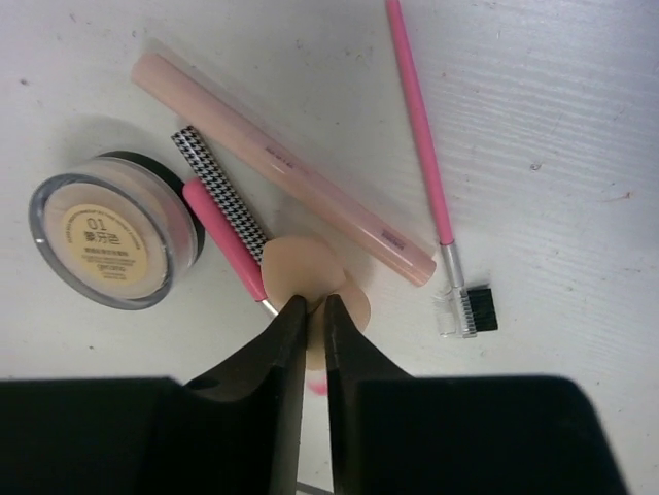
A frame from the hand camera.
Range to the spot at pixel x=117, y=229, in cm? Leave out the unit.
15.5
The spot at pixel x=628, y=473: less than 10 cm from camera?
no
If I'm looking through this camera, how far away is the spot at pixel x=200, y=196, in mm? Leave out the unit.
162
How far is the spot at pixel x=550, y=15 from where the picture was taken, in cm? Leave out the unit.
11.6
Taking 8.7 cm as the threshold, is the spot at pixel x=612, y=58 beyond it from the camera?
yes
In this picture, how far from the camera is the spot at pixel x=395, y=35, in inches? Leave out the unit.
4.9
